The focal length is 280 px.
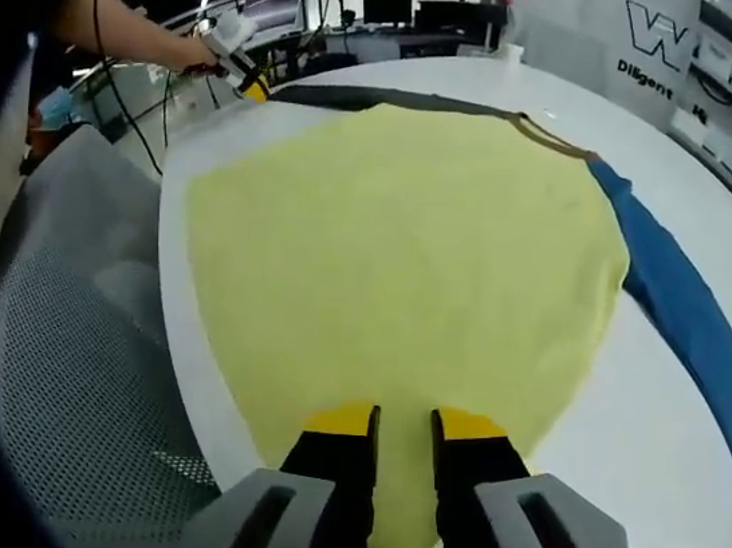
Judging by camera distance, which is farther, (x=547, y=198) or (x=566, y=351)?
(x=547, y=198)

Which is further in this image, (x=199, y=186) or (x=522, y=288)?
(x=199, y=186)

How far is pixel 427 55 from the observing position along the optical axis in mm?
1759

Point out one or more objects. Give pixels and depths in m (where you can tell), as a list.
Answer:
- yellow garment (397, 252): 0.178 m
- blue strip (693, 330)
- grey mesh chair (62, 346)

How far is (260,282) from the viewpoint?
0.175 m

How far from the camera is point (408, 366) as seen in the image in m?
0.132

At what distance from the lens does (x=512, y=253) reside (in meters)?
0.169

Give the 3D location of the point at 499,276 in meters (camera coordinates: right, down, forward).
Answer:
(0.081, 0.002, 0.159)

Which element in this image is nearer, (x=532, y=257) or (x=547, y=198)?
(x=532, y=257)

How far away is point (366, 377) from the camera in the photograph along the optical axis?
131 millimetres

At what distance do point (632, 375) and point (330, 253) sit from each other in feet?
0.686

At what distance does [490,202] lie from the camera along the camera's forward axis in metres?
0.203

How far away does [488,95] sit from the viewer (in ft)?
1.298

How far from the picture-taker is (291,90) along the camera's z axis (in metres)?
0.473

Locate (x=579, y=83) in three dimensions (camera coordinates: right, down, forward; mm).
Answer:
(885, -844, 753)

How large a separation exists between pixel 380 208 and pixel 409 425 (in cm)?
14.9

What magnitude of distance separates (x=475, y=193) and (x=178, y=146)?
48.6 centimetres

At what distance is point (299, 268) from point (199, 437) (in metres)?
0.121
